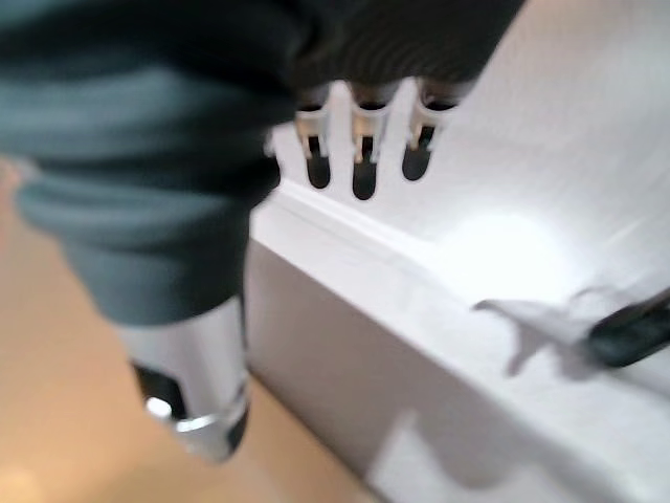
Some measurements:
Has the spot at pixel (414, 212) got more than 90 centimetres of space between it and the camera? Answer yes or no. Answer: no
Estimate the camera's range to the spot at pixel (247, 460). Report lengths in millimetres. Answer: It's 625 millimetres away.
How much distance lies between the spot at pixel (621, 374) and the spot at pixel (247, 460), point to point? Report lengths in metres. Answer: 0.628 metres or so.
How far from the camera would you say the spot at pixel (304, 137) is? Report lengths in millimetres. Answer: I'd estimate 166 millimetres.
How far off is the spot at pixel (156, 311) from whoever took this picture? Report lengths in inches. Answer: Depth: 2.6 inches.
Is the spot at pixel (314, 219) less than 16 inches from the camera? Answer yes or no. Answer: no
